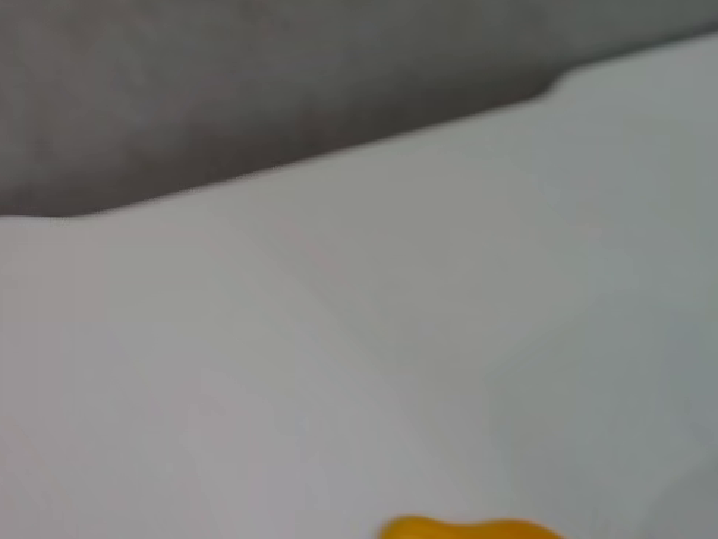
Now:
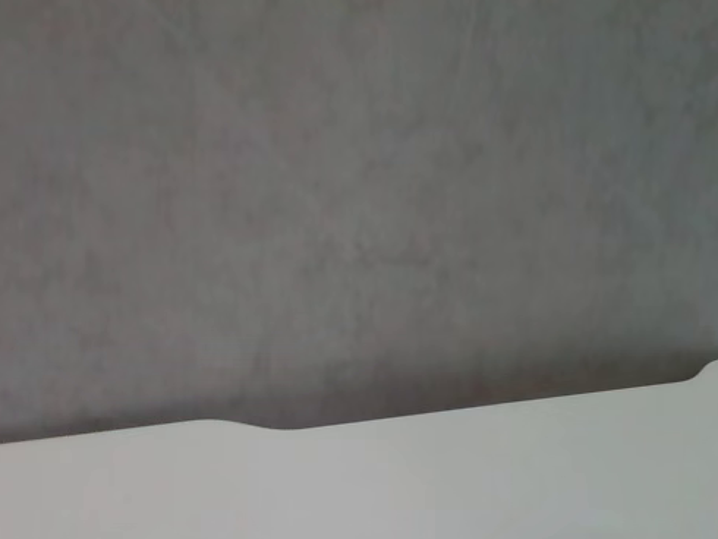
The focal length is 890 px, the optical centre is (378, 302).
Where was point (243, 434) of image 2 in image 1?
[38, 230]
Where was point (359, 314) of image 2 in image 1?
[148, 69]
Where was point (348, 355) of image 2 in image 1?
[147, 121]
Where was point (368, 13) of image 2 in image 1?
out of view
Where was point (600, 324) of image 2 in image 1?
[439, 45]
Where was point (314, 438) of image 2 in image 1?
[123, 223]
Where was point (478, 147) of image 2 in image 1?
out of view
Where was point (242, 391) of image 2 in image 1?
[28, 181]
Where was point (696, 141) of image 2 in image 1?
out of view
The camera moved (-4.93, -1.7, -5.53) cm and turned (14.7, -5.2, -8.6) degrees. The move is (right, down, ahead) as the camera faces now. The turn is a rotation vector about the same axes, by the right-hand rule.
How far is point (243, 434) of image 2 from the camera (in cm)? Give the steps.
Match in image 1: (38, 230)
Lens distortion: small
Corrected for the turn = (38, 230) rotated by (-14.7, 5.2, 8.6) degrees = (123, 415)
Parallax in x = 123 - 243 = -120 px
Pixels from centre = 123 - 378 = -255 px
Depth = (focal length * move right - pixels from centre * move ahead) / parallax = (890 * (-4.93) - (-255) * (-5.53)) / (-120) = (-4387.7 - 1410.15) / (-120) = -5797.85 / (-120) = 48.3 cm
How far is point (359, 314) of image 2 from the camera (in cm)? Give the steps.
Match in image 1: (148, 69)
Lens distortion: small
Corrected for the turn = (148, 69) rotated by (-14.7, 5.2, 8.6) degrees = (258, 280)
Parallax in x = 258 - 359 = -101 px
Pixels from centre = 258 - 378 = -120 px
Depth = (focal length * move right - pixels from centre * move ahead) / parallax = (890 * (-4.93) - (-120) * (-5.53)) / (-101) = (-4387.7 - 663.6) / (-101) = -5051.3 / (-101) = 50.0 cm
